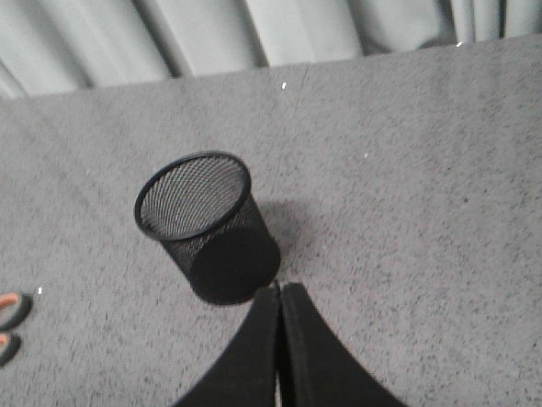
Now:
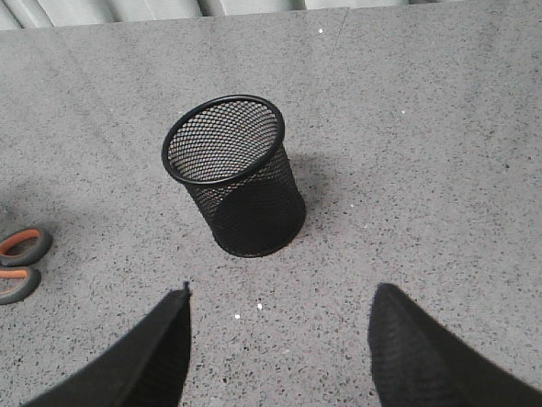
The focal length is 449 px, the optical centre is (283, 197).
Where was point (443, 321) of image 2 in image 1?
[418, 353]
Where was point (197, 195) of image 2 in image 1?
[171, 250]
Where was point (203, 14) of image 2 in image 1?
[174, 75]
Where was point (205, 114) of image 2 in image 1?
[175, 172]
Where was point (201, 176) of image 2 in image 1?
[175, 232]
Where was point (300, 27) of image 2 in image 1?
[265, 83]
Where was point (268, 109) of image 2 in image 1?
[235, 163]
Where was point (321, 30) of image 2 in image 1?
[284, 85]
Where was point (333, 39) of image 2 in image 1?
[296, 92]
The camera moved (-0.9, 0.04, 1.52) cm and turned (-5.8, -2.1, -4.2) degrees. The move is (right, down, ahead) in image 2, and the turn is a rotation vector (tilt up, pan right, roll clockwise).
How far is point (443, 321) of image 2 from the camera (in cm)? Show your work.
In image 1: (418, 353)
Lens distortion: small
Corrected for the turn = (418, 353) rotated by (5.8, 2.1, 4.2) degrees = (422, 315)
Disparity in x = 422 - 443 = -21 px
Pixels from centre = 422 - 283 = 139 px
Depth = (focal length × move right - pixels from centre × move ahead) / disparity = (449 × (-0.9) - 139 × 1.52) / (-21) = (-404.1 - 211.28) / (-21) = -615.38 / (-21) = 29.3 cm
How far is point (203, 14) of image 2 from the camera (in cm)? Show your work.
In image 1: (174, 75)
Lens distortion: small
Corrected for the turn = (174, 75) rotated by (5.8, 2.1, 4.2) degrees = (199, 18)
Disparity in x = 199 - 203 = -4 px, too small to triangulate
Depth by eye ≈ 65.7 cm
